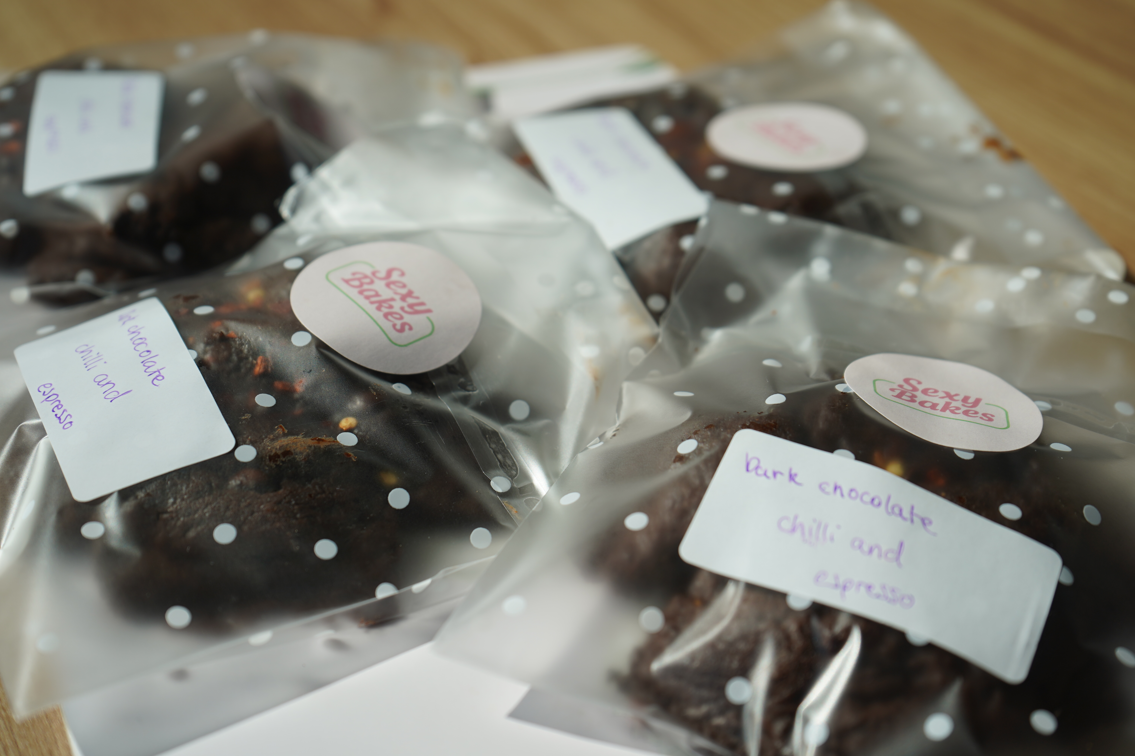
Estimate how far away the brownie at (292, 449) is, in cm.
33.8
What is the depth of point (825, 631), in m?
0.29
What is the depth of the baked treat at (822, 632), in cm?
30.3
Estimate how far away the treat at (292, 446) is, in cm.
33.8
